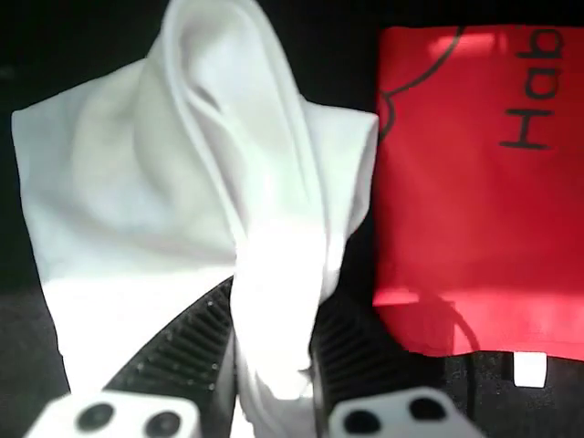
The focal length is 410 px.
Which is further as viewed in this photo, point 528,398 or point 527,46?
point 528,398

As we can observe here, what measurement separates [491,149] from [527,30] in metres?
0.050

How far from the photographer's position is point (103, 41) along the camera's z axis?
0.190 metres

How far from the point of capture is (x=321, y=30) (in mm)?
186

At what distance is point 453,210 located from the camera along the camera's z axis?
0.576 ft

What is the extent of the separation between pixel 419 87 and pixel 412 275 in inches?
3.14

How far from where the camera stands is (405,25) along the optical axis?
7.12 inches

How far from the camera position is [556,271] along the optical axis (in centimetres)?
17.6

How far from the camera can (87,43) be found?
0.625 feet

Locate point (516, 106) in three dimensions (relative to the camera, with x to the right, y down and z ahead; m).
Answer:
(0.094, -0.044, 0.171)

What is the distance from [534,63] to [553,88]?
1.3 centimetres

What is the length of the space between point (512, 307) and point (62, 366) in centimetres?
22.5

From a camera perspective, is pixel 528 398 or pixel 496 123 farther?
pixel 528 398

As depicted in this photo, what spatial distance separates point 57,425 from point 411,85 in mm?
165

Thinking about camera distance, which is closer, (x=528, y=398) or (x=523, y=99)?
(x=523, y=99)

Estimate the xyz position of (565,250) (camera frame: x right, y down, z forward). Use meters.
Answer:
(0.117, 0.016, 0.175)

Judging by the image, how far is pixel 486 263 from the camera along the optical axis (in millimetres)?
177

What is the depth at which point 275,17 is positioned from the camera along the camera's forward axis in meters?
0.185

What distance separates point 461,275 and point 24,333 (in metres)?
0.221

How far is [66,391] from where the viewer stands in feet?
0.740

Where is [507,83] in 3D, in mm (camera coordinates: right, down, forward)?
(90, -53, 170)
